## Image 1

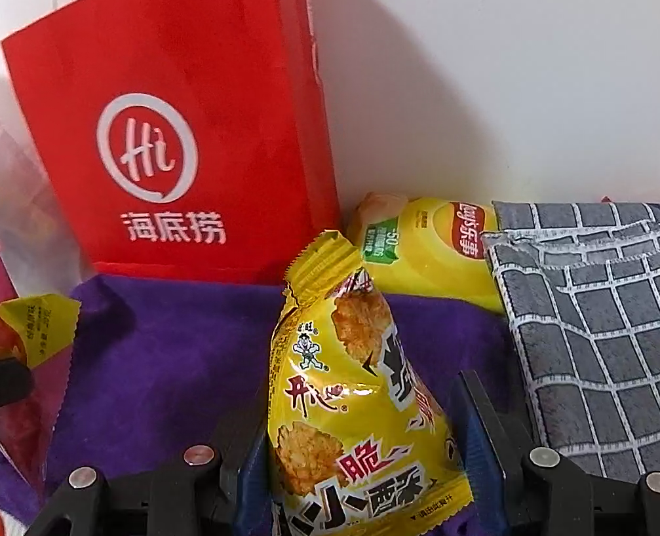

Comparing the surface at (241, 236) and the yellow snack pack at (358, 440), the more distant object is the surface at (241, 236).
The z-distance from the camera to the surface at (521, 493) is 6 cm.
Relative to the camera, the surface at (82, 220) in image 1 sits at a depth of 30 cm.
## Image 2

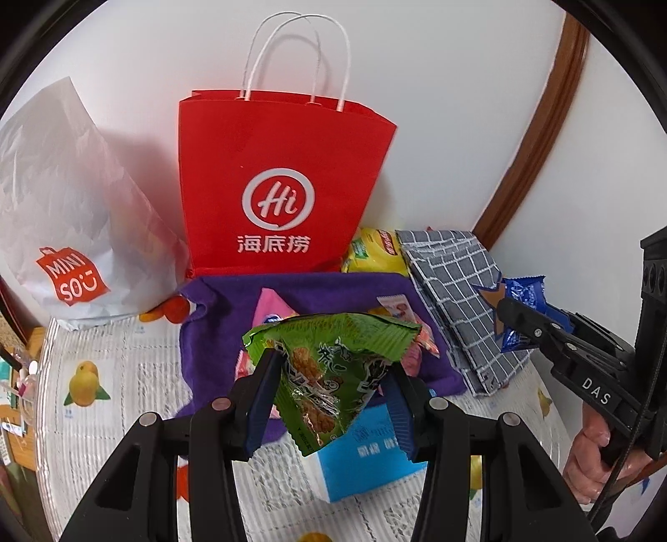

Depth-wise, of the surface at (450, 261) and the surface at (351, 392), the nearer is the surface at (351, 392).
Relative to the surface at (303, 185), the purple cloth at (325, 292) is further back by 12 cm.
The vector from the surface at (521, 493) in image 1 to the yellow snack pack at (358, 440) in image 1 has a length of 4 cm.
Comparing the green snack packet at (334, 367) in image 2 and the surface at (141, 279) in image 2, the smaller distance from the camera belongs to the green snack packet at (334, 367) in image 2.
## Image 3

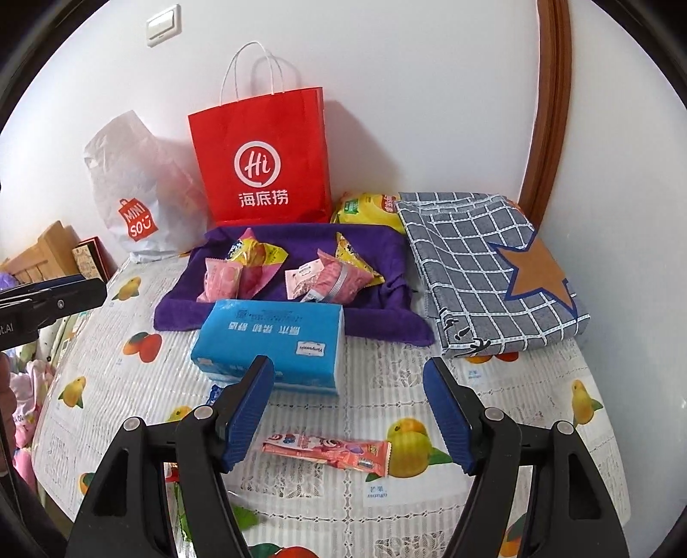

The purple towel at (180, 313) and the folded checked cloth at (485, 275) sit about 45 cm from each other.
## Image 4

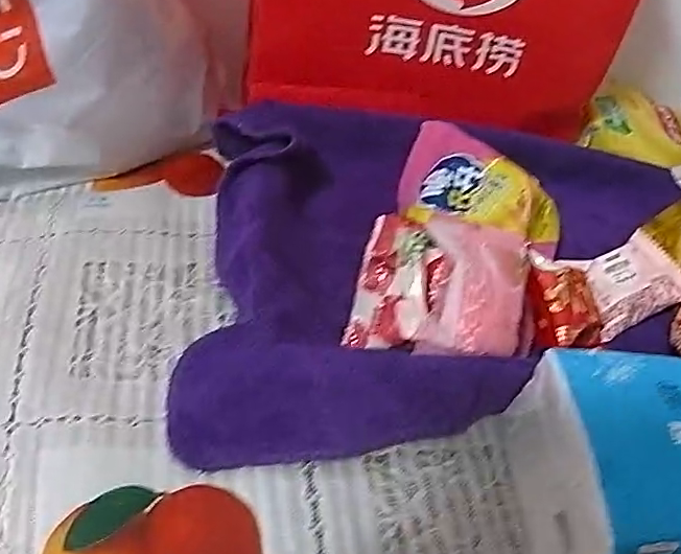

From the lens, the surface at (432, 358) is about 25 cm away.
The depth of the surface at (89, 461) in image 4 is 23 cm.
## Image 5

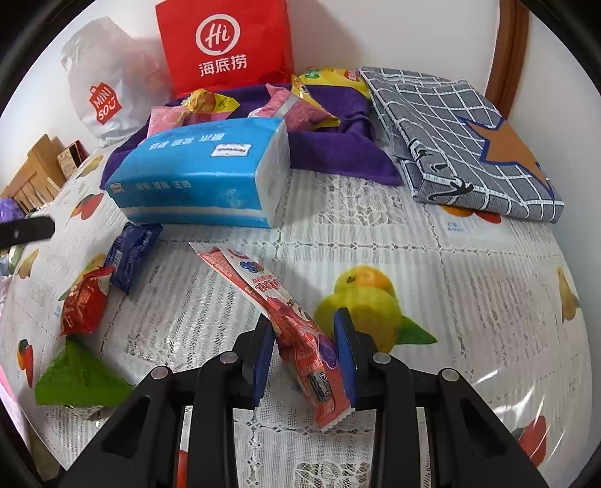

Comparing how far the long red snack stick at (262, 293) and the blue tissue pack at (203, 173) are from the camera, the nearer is the long red snack stick.
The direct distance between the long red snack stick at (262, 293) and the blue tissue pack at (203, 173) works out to 9 cm.
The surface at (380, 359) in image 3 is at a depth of 29 cm.
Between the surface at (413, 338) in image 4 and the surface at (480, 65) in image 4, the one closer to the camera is the surface at (413, 338) in image 4.
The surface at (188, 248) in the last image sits 16 cm from the camera.
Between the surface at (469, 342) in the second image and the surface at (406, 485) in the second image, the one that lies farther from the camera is the surface at (469, 342) in the second image.
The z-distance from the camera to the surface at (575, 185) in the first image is 34 cm.
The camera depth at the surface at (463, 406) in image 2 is 32 cm.
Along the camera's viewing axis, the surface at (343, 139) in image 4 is 40 cm out.
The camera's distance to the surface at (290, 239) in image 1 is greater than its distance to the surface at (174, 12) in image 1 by 10 cm.
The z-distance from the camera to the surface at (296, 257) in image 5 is 16 cm.
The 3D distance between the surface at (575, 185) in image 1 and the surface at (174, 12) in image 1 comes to 37 cm.
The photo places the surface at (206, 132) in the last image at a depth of 16 cm.
